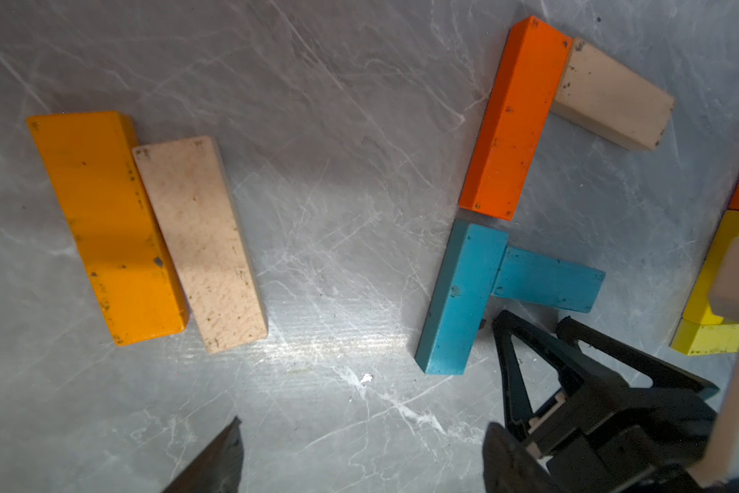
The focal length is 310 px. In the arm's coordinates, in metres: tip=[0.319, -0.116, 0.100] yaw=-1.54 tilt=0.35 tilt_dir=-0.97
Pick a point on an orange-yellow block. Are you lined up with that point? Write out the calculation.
Orange-yellow block: at (82, 142)
Going straight down, the gripper lands at: (321, 319)
Offset right in the picture: about -0.086 m
Offset up in the picture: about 0.086 m
Picture right, in the arm's axes = (cos(yaw), sin(yaw)) = (cos(-1.54), sin(-1.54)) = (0.031, -1.000)
Picture up, in the arm's axes = (-sin(yaw), cos(yaw)) = (1.000, 0.031)
Move = offset right * picture right + offset up * picture up = -0.086 * (0.031, -1.000) + 0.086 * (1.000, 0.031) = (0.083, 0.089) m
Goal = tip + move = (0.319, -0.116) + (0.083, 0.089) = (0.402, -0.027) m
Distance to move = sqrt(0.083^2 + 0.089^2) = 0.122 m
Lined up (within 0.02 m)? 0.122 >= 0.02, so no
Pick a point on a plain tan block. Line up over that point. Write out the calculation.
Plain tan block: at (182, 173)
Going straight down, the gripper lands at: (321, 319)
Offset right in the picture: about -0.056 m
Offset up in the picture: about 0.076 m
Picture right, in the arm's axes = (cos(yaw), sin(yaw)) = (cos(-1.54), sin(-1.54)) = (0.031, -1.000)
Picture up, in the arm's axes = (-sin(yaw), cos(yaw)) = (1.000, 0.031)
Move = offset right * picture right + offset up * picture up = -0.056 * (0.031, -1.000) + 0.076 * (1.000, 0.031) = (0.074, 0.058) m
Goal = tip + move = (0.319, -0.116) + (0.074, 0.058) = (0.393, -0.058) m
Distance to move = sqrt(0.074^2 + 0.058^2) = 0.094 m
Lined up before moving (within 0.02 m)? 0.094 >= 0.02, so no
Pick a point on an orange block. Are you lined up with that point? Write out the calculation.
Orange block: at (537, 46)
Going straight down, the gripper lands at: (321, 319)
Offset right in the picture: about 0.109 m
Offset up in the picture: about 0.132 m
Picture right, in the arm's axes = (cos(yaw), sin(yaw)) = (cos(-1.54), sin(-1.54)) = (0.031, -1.000)
Picture up, in the arm's axes = (-sin(yaw), cos(yaw)) = (1.000, 0.031)
Move = offset right * picture right + offset up * picture up = 0.109 * (0.031, -1.000) + 0.132 * (1.000, 0.031) = (0.135, -0.105) m
Goal = tip + move = (0.319, -0.116) + (0.135, -0.105) = (0.454, -0.221) m
Distance to move = sqrt(0.135^2 + (-0.105)^2) = 0.171 m
Lined up (within 0.02 m)? 0.171 >= 0.02, so no
